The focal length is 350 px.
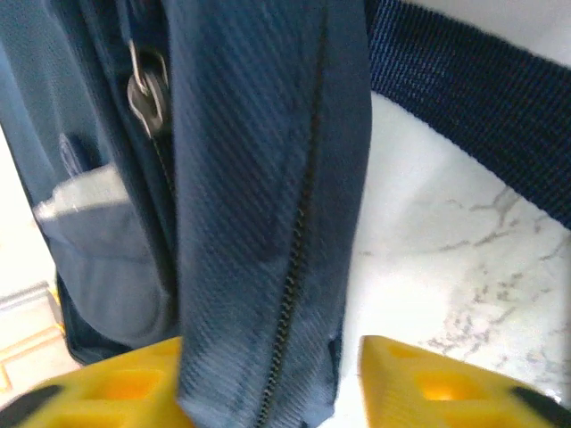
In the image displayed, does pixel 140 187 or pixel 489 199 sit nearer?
pixel 489 199

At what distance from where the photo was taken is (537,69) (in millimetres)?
72

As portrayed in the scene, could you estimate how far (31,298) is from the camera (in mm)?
786

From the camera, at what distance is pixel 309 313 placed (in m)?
0.072

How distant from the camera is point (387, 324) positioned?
0.402 ft

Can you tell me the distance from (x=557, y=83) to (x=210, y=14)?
0.069m

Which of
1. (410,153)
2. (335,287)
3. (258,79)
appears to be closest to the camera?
(258,79)

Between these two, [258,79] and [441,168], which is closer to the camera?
[258,79]

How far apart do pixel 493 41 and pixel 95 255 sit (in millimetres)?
188

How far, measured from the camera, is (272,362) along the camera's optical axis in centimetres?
7.0

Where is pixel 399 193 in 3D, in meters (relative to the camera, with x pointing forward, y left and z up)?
(0.104, -0.034, 0.007)

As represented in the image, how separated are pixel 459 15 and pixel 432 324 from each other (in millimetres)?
86

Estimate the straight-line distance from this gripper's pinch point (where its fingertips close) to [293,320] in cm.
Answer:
2.8

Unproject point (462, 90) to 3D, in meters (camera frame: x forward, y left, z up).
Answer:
(0.083, -0.042, 0.030)

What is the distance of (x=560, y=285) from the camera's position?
82 millimetres

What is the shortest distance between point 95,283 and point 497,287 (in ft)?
0.613

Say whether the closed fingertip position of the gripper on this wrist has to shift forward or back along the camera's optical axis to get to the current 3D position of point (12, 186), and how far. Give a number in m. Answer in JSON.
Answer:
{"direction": "forward", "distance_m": 0.467}

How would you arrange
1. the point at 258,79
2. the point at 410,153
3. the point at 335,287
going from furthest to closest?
the point at 410,153, the point at 335,287, the point at 258,79

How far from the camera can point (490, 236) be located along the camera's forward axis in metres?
0.090

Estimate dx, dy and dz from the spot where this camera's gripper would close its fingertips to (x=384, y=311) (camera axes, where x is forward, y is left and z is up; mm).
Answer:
(29, -34, 3)

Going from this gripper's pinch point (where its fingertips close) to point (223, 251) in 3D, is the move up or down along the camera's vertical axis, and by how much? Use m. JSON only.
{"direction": "up", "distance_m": 0.030}

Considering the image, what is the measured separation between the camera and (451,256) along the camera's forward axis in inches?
3.88

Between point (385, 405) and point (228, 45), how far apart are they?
0.070 metres

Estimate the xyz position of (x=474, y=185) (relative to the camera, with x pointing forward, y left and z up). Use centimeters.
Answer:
(8.9, -4.8, 0.8)

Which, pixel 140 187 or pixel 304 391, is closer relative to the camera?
pixel 304 391

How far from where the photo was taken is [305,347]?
2.94 inches

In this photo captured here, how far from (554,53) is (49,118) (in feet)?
0.650
